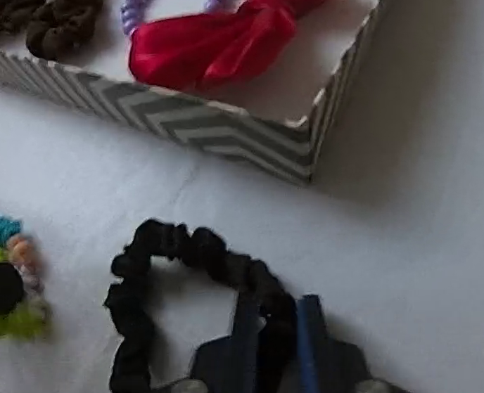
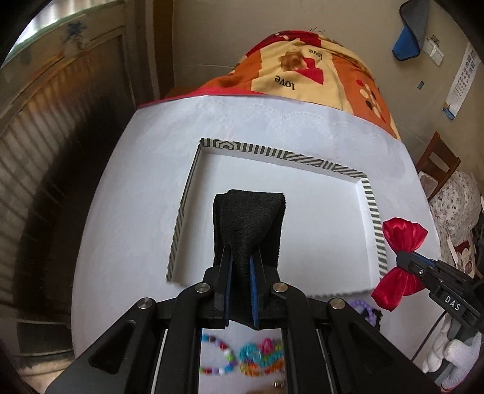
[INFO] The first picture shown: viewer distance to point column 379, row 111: 15.8 centimeters
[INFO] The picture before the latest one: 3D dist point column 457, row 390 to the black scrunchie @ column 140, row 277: 10.8 centimeters
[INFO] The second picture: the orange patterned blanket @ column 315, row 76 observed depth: 36.2 centimeters
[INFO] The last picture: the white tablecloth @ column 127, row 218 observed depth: 24.1 centimeters
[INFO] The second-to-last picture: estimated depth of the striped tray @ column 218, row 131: 14.0 centimeters
